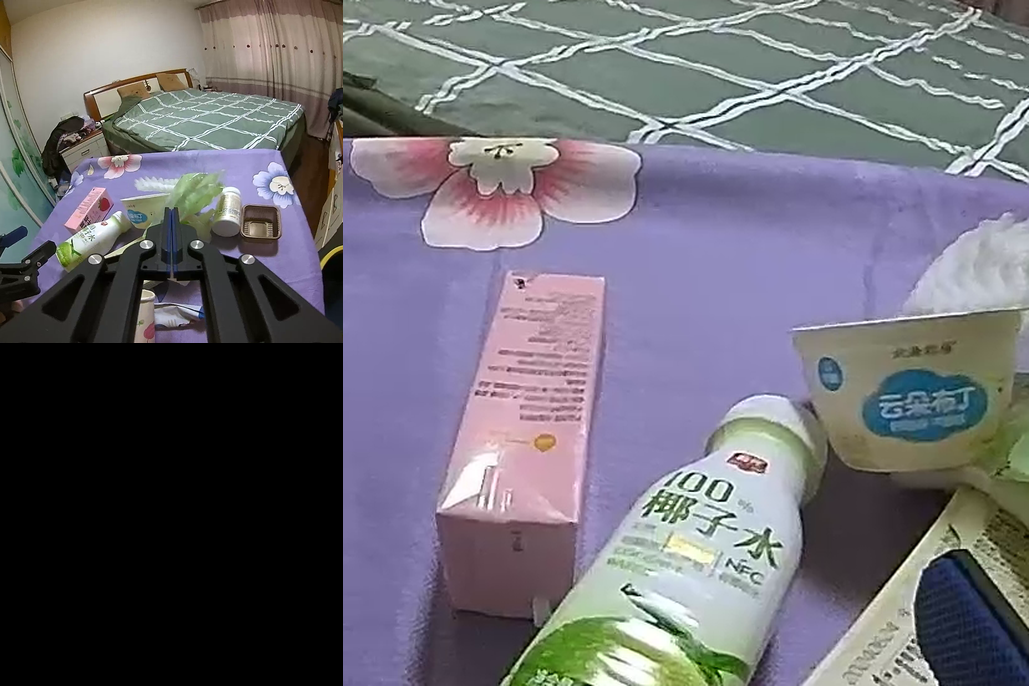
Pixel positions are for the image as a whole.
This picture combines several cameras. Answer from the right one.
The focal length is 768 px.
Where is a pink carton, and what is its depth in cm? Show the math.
Pixel: (522, 418)
Edge pixels: (457, 438), (588, 452)
Size in pixels = √((588 − 457)² + (452 − 438)²) = 132 px
Real size ≈ 3.9 cm
Depth = focal length × real size ÷ size in pixels = 768 × 3.9 ÷ 132 = 22.7 cm
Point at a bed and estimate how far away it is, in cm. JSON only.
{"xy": [638, 33], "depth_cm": 138.0}
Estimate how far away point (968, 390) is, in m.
0.228
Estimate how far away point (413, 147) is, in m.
0.435
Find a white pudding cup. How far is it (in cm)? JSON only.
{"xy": [912, 394], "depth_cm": 23.3}
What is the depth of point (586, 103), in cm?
102.0
